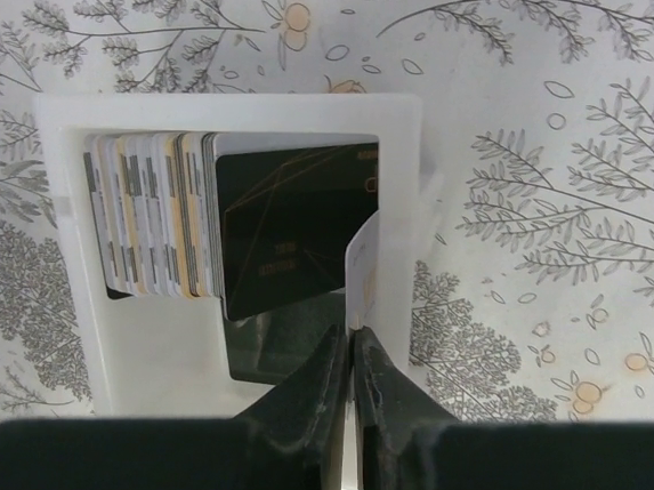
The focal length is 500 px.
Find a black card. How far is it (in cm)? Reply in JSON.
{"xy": [296, 194], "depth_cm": 15.9}
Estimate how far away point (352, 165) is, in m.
0.164
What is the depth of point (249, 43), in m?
0.205
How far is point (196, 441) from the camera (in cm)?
3.3
